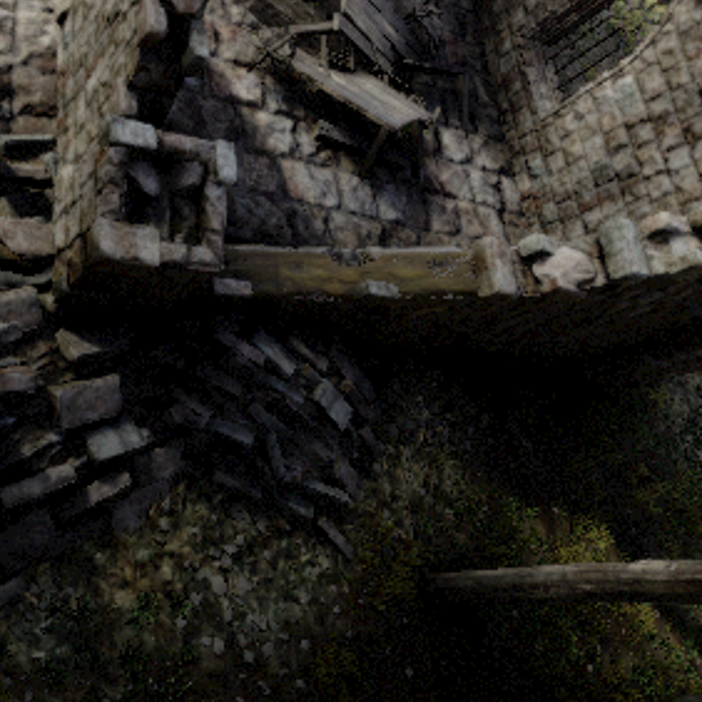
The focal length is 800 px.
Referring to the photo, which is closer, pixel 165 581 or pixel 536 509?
pixel 165 581

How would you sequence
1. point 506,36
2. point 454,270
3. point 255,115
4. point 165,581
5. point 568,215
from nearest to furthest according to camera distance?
point 165,581 → point 454,270 → point 255,115 → point 568,215 → point 506,36

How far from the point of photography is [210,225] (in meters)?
8.20

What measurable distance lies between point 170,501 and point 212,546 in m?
0.76

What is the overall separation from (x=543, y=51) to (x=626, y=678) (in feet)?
37.6

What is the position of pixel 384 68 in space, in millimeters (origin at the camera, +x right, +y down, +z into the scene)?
(534, -5239, 14837)

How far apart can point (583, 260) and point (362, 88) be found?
4.92 m

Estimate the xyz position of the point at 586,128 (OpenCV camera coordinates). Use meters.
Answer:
(4.14, -4.15, 15.63)

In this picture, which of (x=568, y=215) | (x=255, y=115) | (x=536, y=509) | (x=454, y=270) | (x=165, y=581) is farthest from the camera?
(x=568, y=215)

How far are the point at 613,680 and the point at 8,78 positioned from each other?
12.4 m

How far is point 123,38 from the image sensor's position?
8601mm

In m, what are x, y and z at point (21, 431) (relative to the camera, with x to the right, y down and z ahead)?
(-3.53, 0.87, 8.06)

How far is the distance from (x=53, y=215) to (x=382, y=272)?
448 cm

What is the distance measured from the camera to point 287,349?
10.9m

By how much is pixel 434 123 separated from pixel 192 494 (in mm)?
9301

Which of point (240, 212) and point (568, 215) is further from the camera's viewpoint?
point (568, 215)

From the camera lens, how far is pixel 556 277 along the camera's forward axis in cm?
1145

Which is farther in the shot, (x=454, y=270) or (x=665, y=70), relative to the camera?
(x=665, y=70)

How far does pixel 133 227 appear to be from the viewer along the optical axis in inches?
306

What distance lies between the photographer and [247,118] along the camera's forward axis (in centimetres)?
1280

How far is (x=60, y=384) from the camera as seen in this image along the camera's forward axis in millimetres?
8367

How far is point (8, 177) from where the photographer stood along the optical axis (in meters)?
9.28

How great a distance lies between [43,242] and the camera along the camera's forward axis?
8.54 meters
